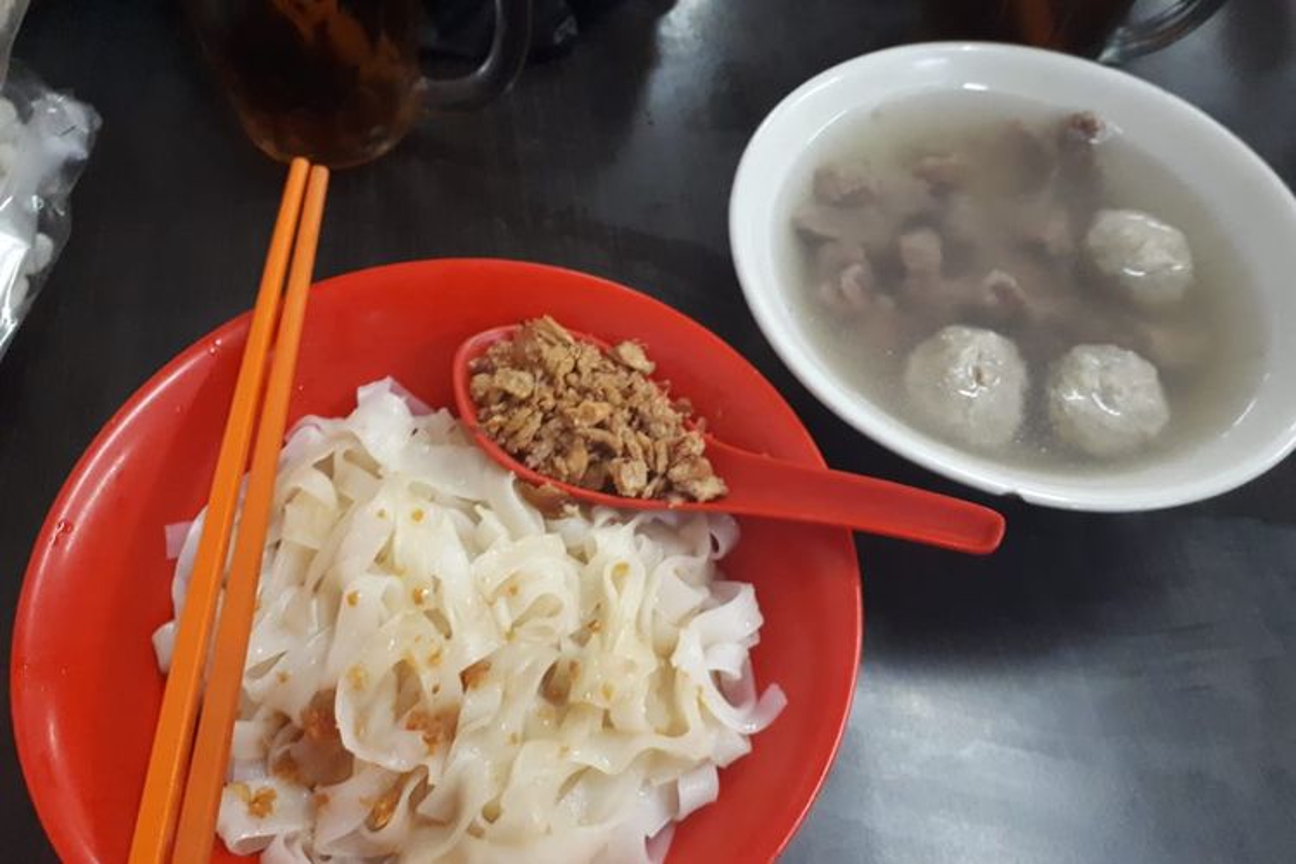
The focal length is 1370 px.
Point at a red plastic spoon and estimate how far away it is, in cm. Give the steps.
Position in the image: (775, 486)
Opposite edges: (458, 403), (1003, 538)
Size in the image = √((1003 - 458)² + (538 - 403)²) = 561 px
Actual size ≈ 12.5 cm
Distance = focal length · actual size / size in the image = 1370 · 12.5 / 561 = 30.5 cm
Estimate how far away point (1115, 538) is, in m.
0.351
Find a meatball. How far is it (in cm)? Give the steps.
Position in the image: (968, 384)
Opposite edges: (920, 344), (1016, 429)
Size in the image = √((1016 - 920)² + (429 - 344)²) = 128 px
Actual size ≈ 3.3 cm
Distance = focal length · actual size / size in the image = 1370 · 3.3 / 128 = 35.3 cm
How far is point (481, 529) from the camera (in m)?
0.319
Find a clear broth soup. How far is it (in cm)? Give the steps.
Position in the image: (1013, 251)
Opposite edges: (788, 185), (1262, 355)
Size in the image = √((1262 - 788)² + (355 - 185)²) = 504 px
Actual size ≈ 14.0 cm
Distance = focal length · actual size / size in the image = 1370 · 14.0 / 504 = 38.1 cm
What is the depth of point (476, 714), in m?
0.292
